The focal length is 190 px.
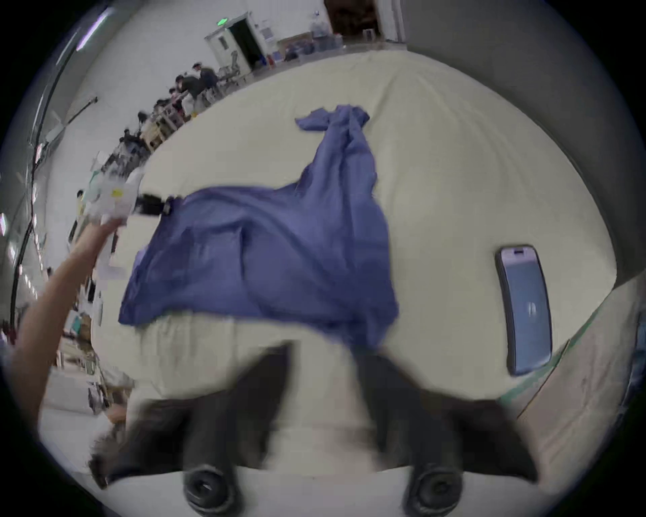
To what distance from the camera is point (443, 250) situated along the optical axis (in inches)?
7.54

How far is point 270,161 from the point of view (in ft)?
1.102

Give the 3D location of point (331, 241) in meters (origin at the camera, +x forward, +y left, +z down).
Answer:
(0.219, -0.009, -0.020)

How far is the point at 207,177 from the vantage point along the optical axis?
39.5 cm

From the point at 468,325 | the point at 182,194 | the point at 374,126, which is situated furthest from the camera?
the point at 182,194

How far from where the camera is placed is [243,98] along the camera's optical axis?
2.201 ft

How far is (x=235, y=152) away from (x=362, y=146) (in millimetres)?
326

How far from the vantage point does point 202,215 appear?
318 millimetres

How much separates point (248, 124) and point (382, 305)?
0.613 m

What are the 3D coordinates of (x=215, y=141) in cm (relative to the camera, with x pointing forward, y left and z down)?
(49.5, 36.1, -39.3)

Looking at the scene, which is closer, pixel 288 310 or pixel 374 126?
pixel 288 310

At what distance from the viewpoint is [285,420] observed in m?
0.160

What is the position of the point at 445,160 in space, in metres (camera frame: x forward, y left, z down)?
(0.237, -0.195, -0.156)

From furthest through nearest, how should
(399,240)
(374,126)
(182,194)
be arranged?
(182,194)
(374,126)
(399,240)

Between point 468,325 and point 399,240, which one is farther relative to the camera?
point 399,240

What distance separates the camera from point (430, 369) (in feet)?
0.491

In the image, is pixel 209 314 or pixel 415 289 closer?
pixel 415 289

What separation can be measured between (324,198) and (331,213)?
0.086 feet

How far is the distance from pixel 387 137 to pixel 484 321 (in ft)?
1.051

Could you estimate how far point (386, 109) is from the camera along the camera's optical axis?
32.7 cm

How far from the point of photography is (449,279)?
0.178 meters

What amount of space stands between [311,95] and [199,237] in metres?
0.527

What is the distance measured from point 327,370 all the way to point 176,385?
270mm
